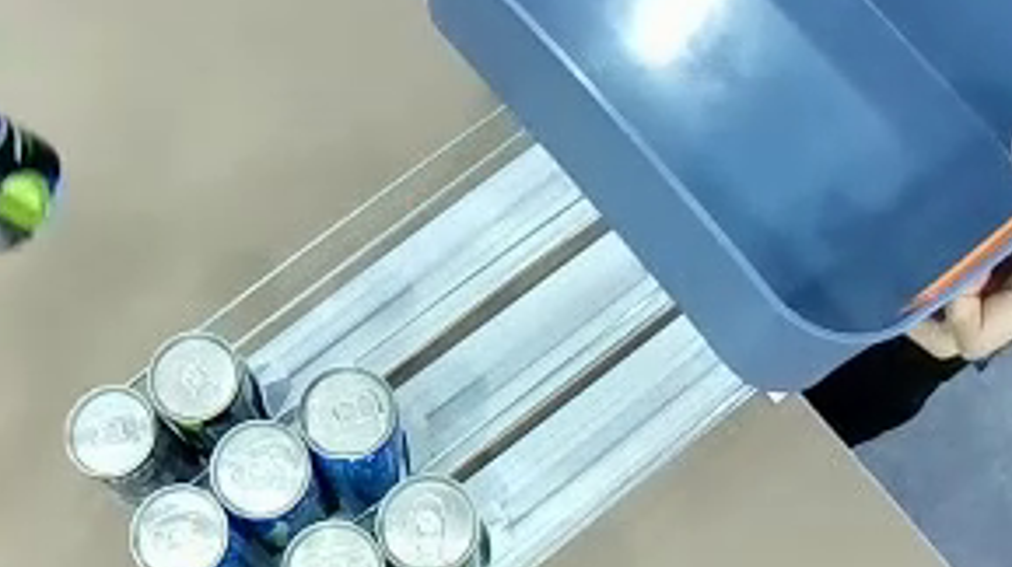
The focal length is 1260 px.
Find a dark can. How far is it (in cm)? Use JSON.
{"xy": [260, 467], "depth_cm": 63.7}
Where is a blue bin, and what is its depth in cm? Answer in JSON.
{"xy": [782, 64], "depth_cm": 58.4}
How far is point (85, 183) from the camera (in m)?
0.866
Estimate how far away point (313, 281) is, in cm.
82.6
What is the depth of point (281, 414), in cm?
78.9
